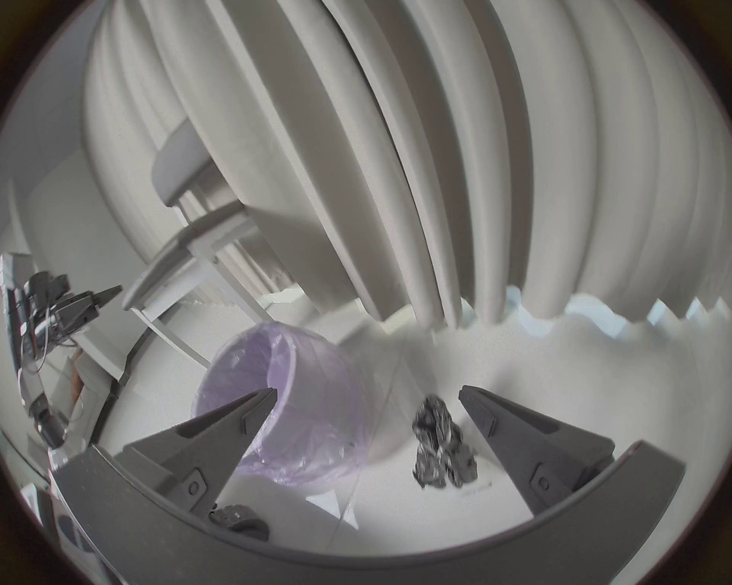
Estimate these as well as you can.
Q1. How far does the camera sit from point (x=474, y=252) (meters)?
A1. Approx. 0.310 meters

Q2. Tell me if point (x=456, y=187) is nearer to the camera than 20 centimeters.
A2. No

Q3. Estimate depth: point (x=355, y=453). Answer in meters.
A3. Approx. 0.272 meters

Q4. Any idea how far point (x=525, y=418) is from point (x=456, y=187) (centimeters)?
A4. Approx. 29.8 centimeters

